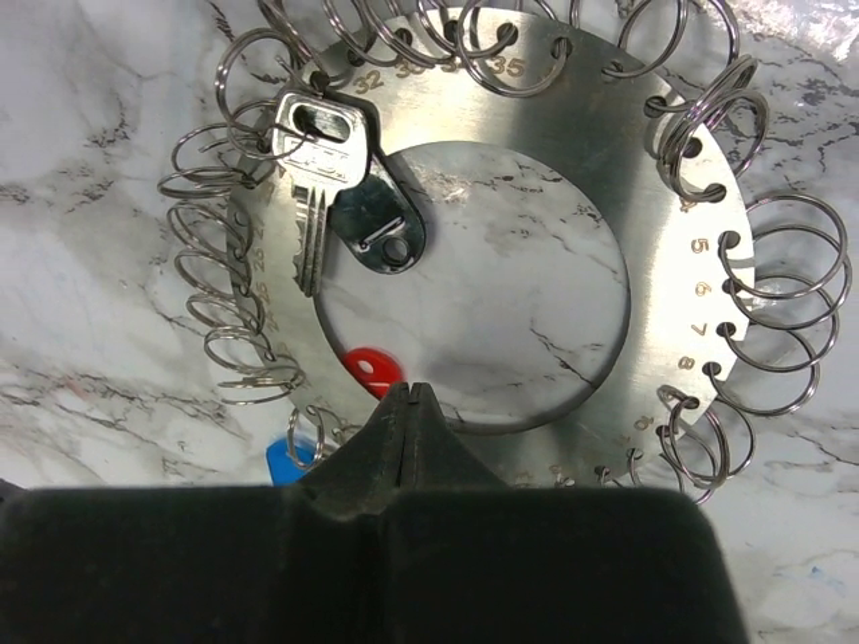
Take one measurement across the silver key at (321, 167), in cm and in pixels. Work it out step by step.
True size ≈ 4.8 cm
Edges: (321, 99), (321, 275)
Size in pixels = 275 - 99 = 176 px
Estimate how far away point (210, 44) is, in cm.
12.9
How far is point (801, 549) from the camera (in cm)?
15.6
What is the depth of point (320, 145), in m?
0.128
